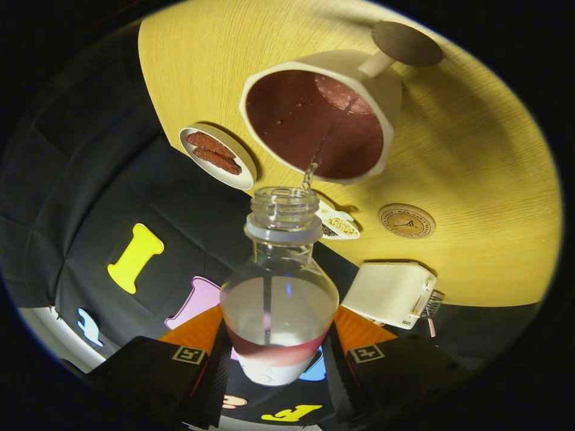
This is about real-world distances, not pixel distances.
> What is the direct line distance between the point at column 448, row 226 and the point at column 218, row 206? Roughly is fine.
65 centimetres.
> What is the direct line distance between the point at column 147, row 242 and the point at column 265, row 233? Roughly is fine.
71 centimetres.
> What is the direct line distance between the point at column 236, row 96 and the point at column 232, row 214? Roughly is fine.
47 centimetres.
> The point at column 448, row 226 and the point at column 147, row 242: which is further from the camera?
The point at column 147, row 242.
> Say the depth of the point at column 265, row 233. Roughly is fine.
8 centimetres.
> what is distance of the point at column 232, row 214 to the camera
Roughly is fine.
65 centimetres.
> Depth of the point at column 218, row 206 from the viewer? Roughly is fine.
65 centimetres.
